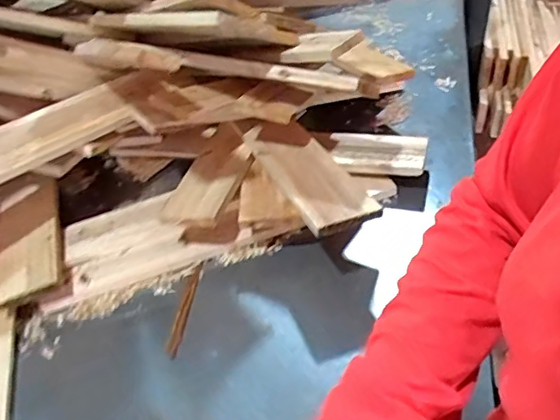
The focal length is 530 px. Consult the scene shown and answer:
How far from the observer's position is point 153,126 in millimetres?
691

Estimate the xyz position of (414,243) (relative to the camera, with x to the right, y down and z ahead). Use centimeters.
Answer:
(18.6, 4.7, 73.7)

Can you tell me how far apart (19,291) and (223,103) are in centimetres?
34.6

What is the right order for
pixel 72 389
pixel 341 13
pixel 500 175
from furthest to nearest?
pixel 341 13 > pixel 72 389 > pixel 500 175

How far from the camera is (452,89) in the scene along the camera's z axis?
0.939m

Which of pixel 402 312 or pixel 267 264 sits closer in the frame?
pixel 402 312

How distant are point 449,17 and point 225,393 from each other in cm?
92.8

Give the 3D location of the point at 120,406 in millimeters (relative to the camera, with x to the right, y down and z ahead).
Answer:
(-175, 215, 583)

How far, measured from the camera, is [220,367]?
23.64 inches

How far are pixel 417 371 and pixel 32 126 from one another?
0.595 meters

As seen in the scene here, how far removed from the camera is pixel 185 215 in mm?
676

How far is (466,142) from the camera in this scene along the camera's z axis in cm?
83.5

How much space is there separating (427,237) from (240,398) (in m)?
0.301

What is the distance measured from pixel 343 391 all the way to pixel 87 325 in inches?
17.14

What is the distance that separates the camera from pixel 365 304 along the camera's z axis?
0.644 metres

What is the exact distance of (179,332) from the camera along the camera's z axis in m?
0.648

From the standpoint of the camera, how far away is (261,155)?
0.727 meters

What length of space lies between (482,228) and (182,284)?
1.426ft

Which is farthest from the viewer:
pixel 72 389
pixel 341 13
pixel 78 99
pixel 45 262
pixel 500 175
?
pixel 341 13

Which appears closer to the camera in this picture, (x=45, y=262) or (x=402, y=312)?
(x=402, y=312)

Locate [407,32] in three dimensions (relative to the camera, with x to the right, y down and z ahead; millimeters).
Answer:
(266, -369, 1113)

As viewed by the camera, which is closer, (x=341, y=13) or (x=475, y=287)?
(x=475, y=287)

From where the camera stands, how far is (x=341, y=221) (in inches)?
23.42
